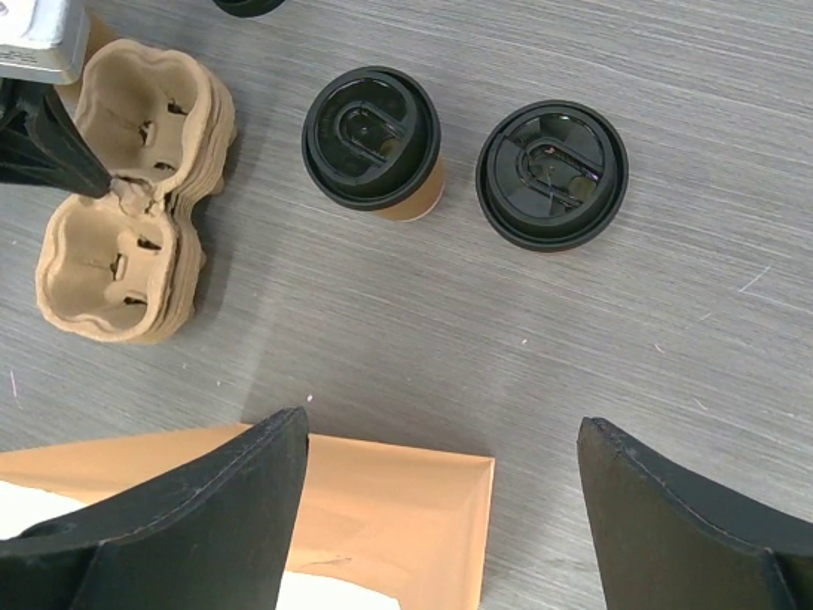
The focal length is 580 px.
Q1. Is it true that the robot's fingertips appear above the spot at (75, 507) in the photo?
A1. Yes.

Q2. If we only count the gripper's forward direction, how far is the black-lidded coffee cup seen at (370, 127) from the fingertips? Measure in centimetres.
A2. Estimated 25.2 cm.

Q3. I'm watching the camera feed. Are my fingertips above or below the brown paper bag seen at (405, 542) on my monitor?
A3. In the photo, the fingertips are above the brown paper bag seen at (405, 542).

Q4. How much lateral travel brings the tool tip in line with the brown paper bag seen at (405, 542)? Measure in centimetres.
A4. I'd say 1.4 cm left.

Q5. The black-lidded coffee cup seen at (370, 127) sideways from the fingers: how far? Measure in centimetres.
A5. I'd say 4.7 cm left.

